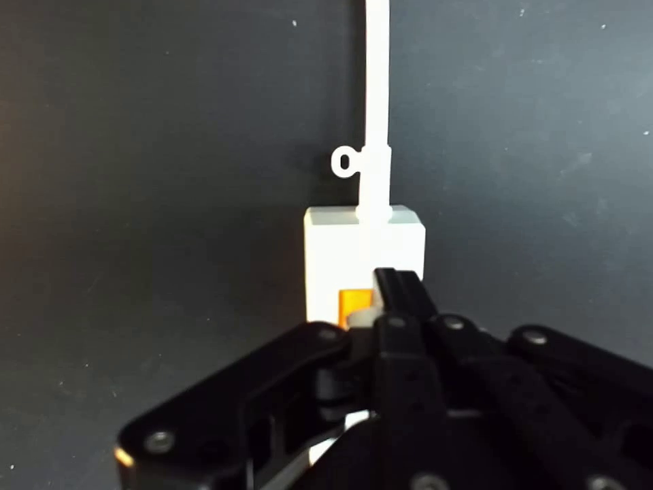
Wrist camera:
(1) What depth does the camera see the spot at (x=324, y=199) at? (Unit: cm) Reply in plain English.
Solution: Maybe 24.3 cm.
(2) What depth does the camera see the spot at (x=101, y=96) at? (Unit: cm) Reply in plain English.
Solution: Maybe 22.4 cm.
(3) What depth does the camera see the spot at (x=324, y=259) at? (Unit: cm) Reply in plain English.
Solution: Maybe 21.5 cm.
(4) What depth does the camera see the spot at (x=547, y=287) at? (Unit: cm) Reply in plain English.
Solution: Maybe 26.2 cm.
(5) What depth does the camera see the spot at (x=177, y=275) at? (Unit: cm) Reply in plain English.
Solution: Maybe 25.1 cm.
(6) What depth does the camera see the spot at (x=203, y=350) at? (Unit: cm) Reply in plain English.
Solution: Maybe 26.3 cm.
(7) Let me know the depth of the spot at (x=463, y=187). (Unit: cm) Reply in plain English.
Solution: 24.5 cm.
